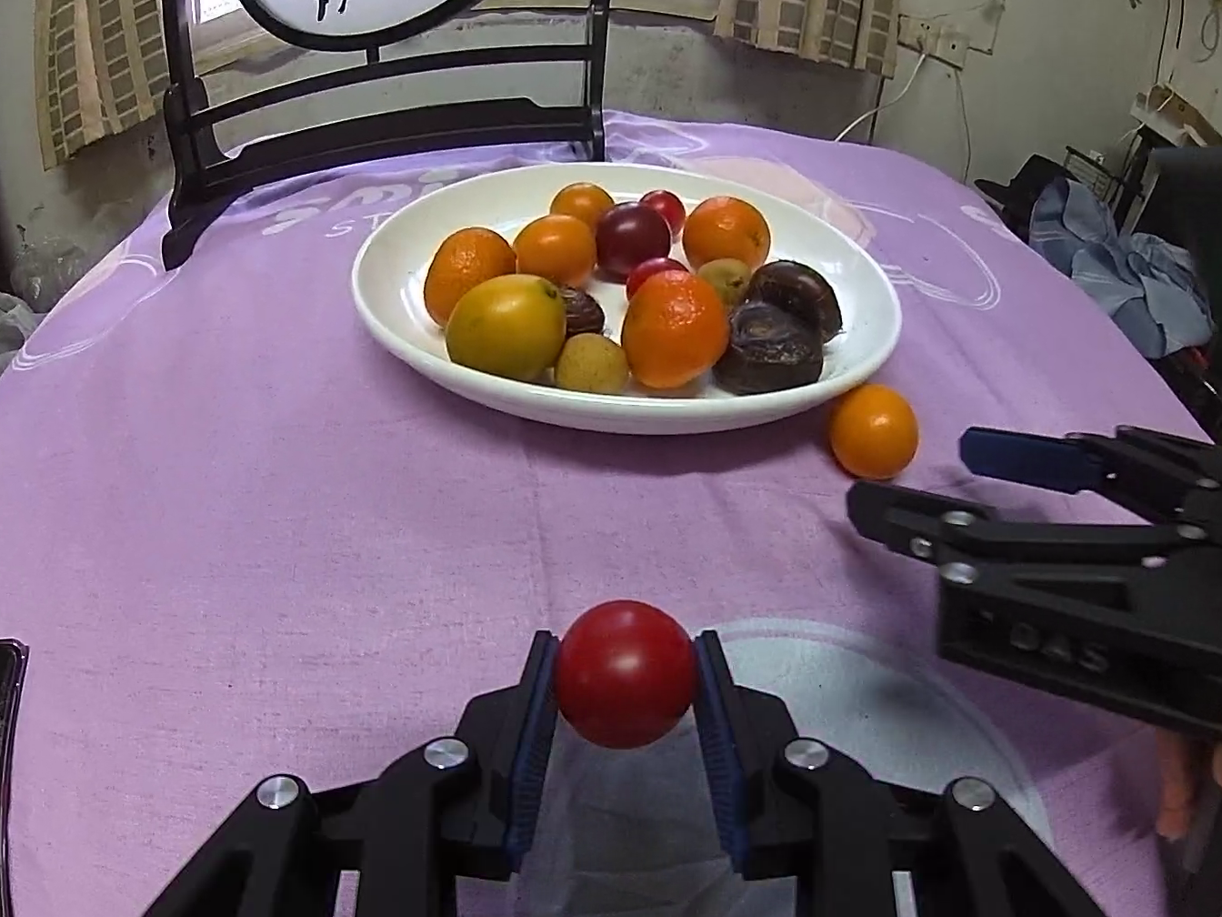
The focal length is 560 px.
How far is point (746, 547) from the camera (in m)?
0.176
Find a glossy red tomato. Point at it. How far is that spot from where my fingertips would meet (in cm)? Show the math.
Where the fingertips would meet: at (622, 658), depth ≈ 13.1 cm
Glossy red tomato: at (624, 678), depth ≈ 10.3 cm
Forward = object depth - fingertip depth = 10.3 - 13.1 = -2.8 cm
Right of the fingertips ≈ 0.0 cm
Down from the fingertips ≈ -0.3 cm
Total distance = √(forward² + right² + down²) = √((-2.8)² + 0.0² + (-0.3)²) = 2.8 cm
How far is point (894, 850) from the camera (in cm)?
6.3
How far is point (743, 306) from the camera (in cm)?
21.3
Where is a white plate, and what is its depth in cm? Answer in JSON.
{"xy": [392, 263], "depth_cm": 23.7}
